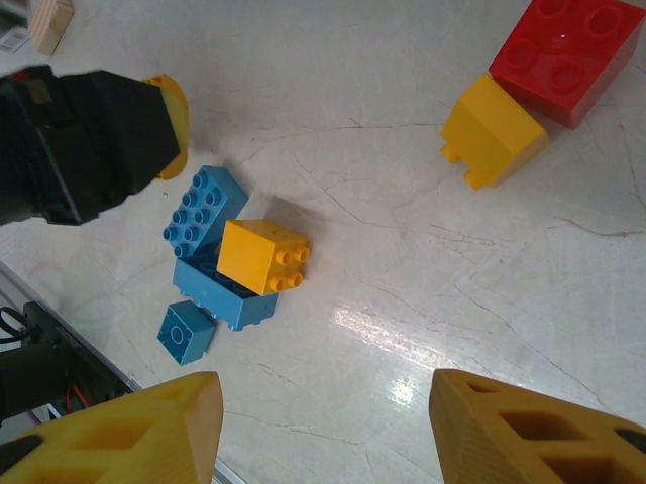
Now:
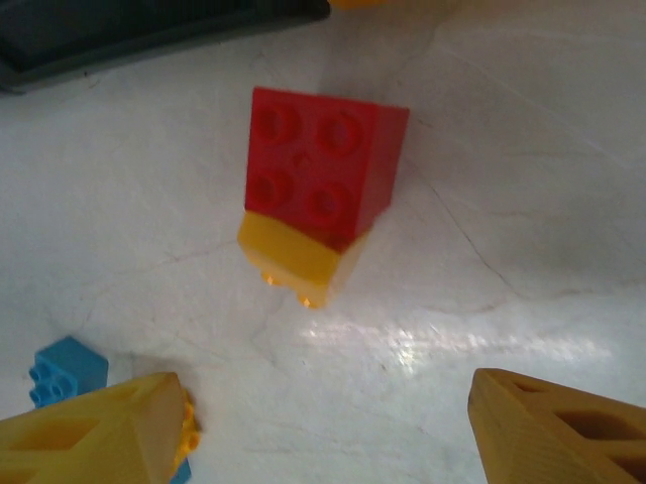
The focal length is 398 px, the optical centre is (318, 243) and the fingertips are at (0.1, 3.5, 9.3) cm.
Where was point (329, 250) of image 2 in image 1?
[537, 124]
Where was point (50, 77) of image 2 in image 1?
out of view
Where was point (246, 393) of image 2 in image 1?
[363, 255]
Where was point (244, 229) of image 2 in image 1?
[471, 90]
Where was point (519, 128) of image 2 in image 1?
out of view
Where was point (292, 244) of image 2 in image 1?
[507, 112]
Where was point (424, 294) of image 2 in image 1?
[569, 209]
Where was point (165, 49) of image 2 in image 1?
out of view
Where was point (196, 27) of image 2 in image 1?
out of view
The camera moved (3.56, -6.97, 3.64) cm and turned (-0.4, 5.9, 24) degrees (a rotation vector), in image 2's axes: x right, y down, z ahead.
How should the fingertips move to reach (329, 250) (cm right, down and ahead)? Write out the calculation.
Match in image 1: (537, 124)
Lens distortion: small
With the camera's turn undone = (537, 124) rotated by (0.4, -5.9, -24) degrees = (424, 59)
Parallax in y = 59 - 250 = -191 px
Pixels from centre = 59 - 243 = -184 px
Depth = (focal length * move down - pixels from centre * move ahead) / parallax = (398 * (-6.97) - (-184) * 3.64) / (-191) = (-2774.06 - (-669.76)) / (-191) = -2104.3 / (-191) = 11.0 cm
Right of the camera = (x - centre x) * depth / focal length = (329 - 318) * 11.0 / 398 = 0.3 cm
Down from the camera = (y - centre y) * depth / focal length = (250 - 243) * 11.0 / 398 = 0.2 cm
From the fingertips = (right, down, depth) - fingertips = (0.3, 0.2, 11.0) - (0.1, 3.5, 9.3) = (0.2, -3.3, 1.7) cm
If I closed now, would that point be between the fingertips? no
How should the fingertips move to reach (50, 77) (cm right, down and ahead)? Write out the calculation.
Match in image 1: out of view, so can't triangulate
Estimated depth ~ 13.0 cm
Right of the camera ~ -8.9 cm
Down from the camera ~ -5.5 cm
From the fingertips = (right, down, depth) - fingertips = (-8.9, -5.5, 13.0) - (0.1, 3.5, 9.3) = (-9.0, -9.0, 3.7) cm
If I closed now, would that point be between the fingertips? no
